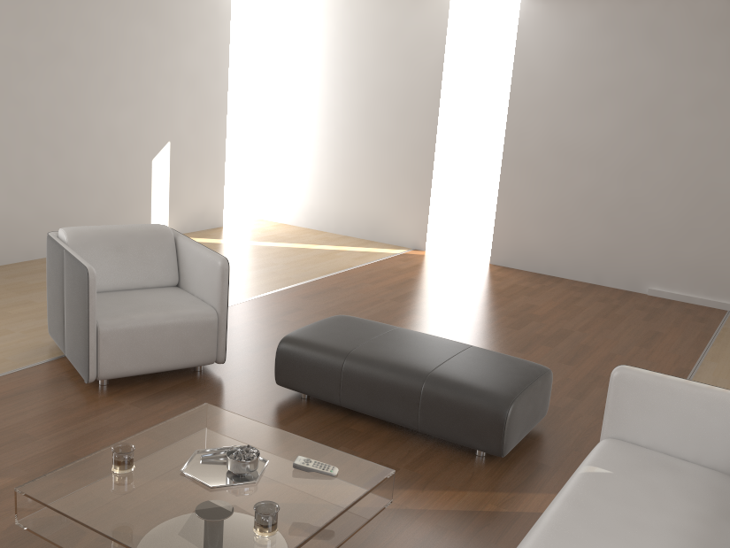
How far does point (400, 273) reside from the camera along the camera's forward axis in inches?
277

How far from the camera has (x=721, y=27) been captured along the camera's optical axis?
6.34 meters

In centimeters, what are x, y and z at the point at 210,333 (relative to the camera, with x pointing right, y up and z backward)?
(-84, -32, -425)

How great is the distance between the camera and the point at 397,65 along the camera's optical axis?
785 cm

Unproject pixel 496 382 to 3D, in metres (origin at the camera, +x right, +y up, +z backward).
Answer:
(0.61, -0.50, -3.64)

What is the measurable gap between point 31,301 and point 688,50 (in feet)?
18.0

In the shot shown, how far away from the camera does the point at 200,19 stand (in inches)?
299

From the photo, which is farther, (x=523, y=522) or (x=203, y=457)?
(x=523, y=522)

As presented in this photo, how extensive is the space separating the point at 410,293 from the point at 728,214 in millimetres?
2729

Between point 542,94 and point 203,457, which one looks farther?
point 542,94

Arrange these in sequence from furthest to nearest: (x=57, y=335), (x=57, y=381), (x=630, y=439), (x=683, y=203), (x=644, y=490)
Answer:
(x=683, y=203) > (x=57, y=335) > (x=57, y=381) > (x=630, y=439) > (x=644, y=490)

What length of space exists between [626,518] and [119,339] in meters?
2.58

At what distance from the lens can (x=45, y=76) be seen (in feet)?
20.5

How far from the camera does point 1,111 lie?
19.6ft

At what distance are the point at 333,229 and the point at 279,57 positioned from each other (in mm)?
1976

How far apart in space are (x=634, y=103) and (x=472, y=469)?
4.41 meters

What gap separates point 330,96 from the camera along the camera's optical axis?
832 cm

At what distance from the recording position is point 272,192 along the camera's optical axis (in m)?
8.92

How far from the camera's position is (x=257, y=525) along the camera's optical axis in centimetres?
235

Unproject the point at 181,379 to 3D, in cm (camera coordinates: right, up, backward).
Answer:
(-99, -57, -425)

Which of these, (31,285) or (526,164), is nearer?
(31,285)

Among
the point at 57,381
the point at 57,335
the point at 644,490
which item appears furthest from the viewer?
the point at 57,335

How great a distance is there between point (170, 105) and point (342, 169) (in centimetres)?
194
